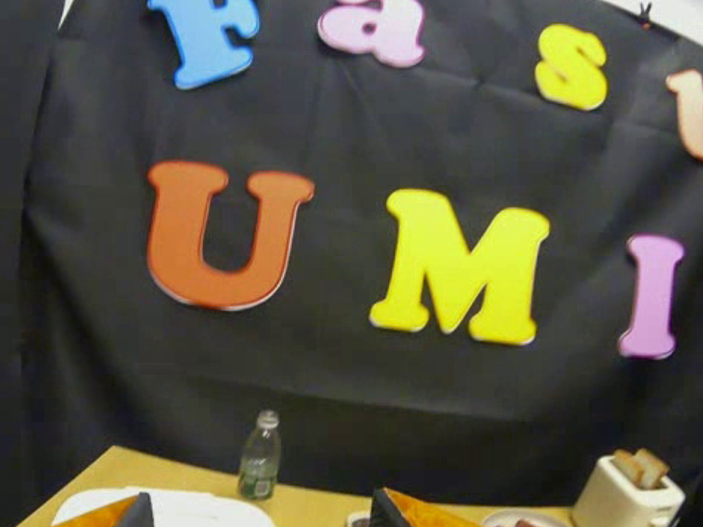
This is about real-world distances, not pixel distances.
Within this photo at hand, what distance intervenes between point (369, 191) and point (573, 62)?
601mm

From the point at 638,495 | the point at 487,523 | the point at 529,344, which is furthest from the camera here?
the point at 529,344

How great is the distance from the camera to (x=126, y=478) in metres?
0.640

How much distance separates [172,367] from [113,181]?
1.414 ft

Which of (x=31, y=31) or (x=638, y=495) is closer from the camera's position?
(x=638, y=495)

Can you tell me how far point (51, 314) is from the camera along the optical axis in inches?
31.30

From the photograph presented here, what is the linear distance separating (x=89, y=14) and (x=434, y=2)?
761 mm

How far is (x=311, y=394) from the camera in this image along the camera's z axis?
848 mm

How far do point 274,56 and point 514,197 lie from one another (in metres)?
0.571

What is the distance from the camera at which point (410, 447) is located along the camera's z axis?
861 millimetres

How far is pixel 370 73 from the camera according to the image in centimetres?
87.6

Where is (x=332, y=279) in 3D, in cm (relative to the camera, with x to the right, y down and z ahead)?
(-3.5, 3.3, 87.3)

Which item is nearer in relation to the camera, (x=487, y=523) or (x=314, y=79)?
(x=487, y=523)

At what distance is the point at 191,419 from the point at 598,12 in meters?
1.405

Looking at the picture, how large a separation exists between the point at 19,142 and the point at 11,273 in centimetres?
29.5

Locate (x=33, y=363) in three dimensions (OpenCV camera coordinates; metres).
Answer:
(-0.644, 0.226, 0.782)

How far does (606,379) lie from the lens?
86.8cm

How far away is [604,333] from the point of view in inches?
33.84

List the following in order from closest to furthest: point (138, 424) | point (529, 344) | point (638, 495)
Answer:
point (638, 495), point (138, 424), point (529, 344)

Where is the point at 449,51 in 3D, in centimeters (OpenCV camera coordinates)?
(22.0, -50.6, 89.1)

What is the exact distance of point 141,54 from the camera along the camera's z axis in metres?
0.843

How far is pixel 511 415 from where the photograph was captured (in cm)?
86.8

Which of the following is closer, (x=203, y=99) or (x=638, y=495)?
(x=638, y=495)
